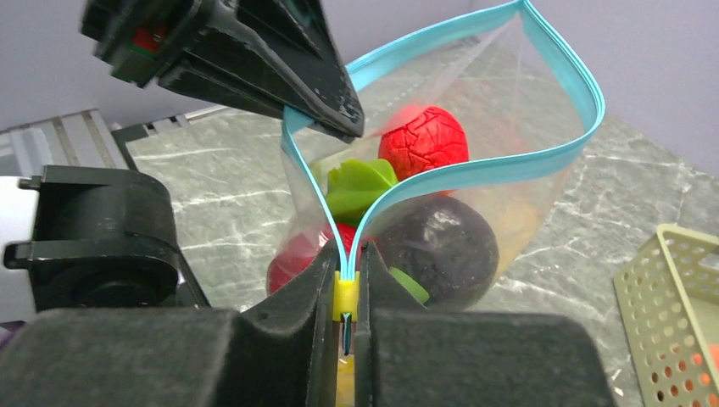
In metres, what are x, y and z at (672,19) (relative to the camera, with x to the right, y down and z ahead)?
(0.455, -0.271, 0.541)

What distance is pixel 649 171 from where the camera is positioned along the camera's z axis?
0.555 m

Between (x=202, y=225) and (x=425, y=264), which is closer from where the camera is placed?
(x=425, y=264)

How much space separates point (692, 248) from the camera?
1.183 ft

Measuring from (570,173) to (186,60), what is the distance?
530 mm

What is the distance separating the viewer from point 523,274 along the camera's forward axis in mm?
393

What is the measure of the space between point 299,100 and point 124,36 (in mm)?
57

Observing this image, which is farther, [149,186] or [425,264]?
[149,186]

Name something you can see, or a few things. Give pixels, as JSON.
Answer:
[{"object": "small yellow slider", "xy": [345, 298]}, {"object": "zipper", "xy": [509, 165]}]

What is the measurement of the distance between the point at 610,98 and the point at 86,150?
0.794 m

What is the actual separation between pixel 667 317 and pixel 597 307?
7.2 centimetres

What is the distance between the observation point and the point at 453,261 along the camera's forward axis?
0.599 ft

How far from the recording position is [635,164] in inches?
22.06

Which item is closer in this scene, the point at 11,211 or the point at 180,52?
the point at 180,52

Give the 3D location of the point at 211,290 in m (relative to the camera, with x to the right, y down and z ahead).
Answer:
(-0.139, 0.080, 0.329)

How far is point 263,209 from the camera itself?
1.303ft

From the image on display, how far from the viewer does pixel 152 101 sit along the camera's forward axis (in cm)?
48.3

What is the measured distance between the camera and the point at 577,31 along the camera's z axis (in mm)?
644
